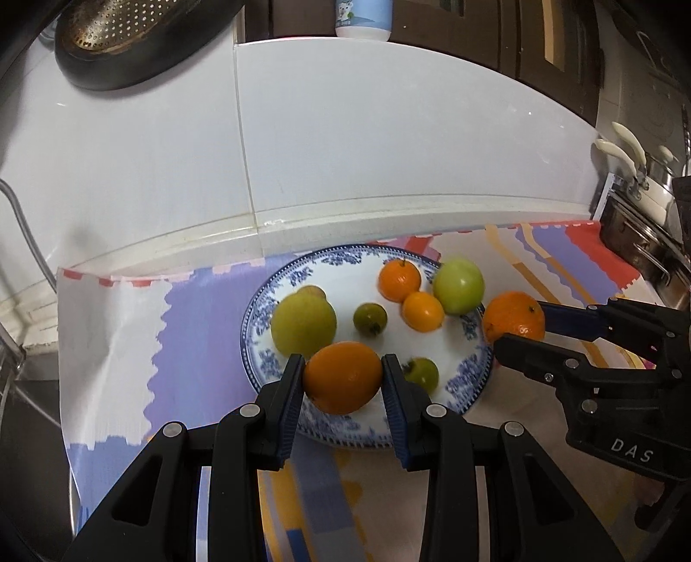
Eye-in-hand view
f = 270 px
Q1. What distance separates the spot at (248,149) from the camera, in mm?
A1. 221

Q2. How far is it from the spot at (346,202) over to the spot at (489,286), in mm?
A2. 190

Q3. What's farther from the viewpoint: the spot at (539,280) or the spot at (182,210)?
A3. spot at (539,280)

